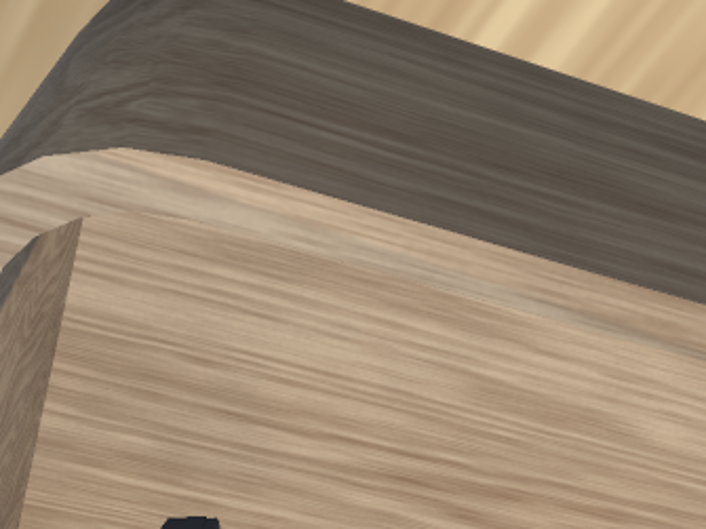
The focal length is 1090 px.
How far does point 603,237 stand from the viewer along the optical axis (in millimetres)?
115

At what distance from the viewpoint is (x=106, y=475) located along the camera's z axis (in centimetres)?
19.4

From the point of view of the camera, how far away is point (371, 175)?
4.38 inches

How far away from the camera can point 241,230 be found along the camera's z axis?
10.9cm

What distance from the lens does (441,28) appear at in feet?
0.474

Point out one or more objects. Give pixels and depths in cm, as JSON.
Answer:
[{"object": "tray", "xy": [555, 447], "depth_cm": 18.4}]

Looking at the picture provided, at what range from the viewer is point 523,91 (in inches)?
5.43
